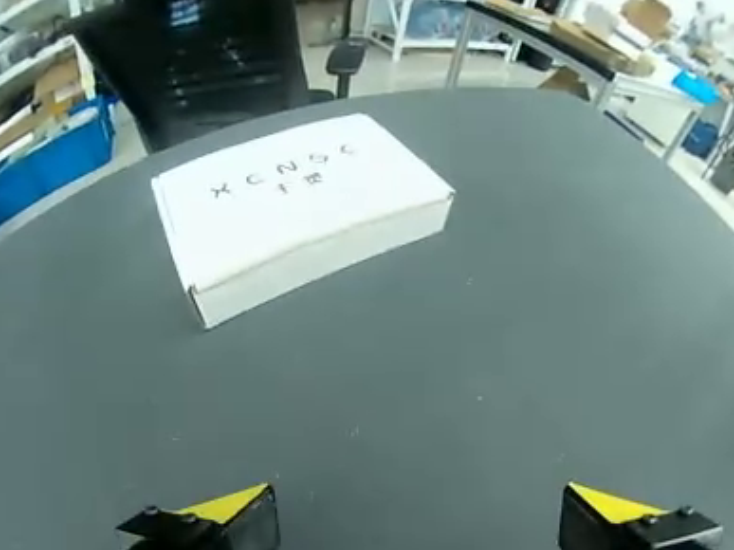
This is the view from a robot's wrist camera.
the box at [304, 215] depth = 27.4 cm
the surface at [488, 234] vs the surface at [274, 469] depth delta = 13.6 cm
the surface at [228, 414] or the surface at [490, 184] in front = the surface at [228, 414]
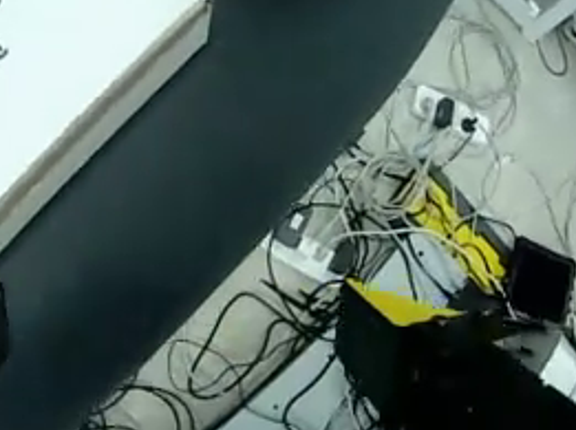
the surface at [36, 351] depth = 19.4 cm
the surface at [495, 29] vs the surface at [51, 298] depth delta = 100.6 cm
the surface at [5, 164] or the surface at [34, 411] in front = the surface at [5, 164]
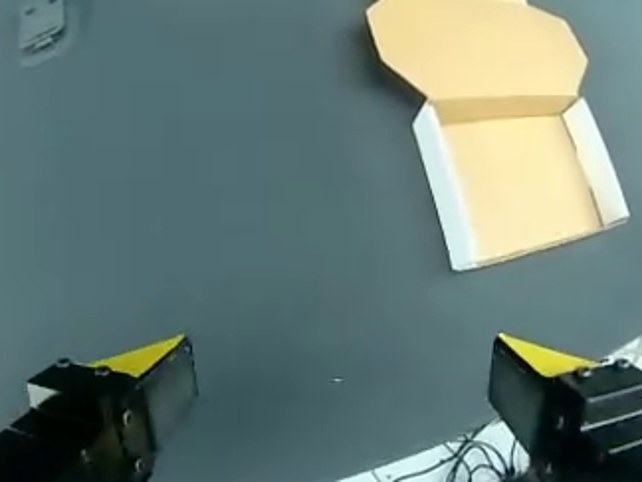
the box at [516, 151] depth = 38.5 cm
the surface at [169, 26] vs the surface at [197, 296] depth delta = 5.0 cm
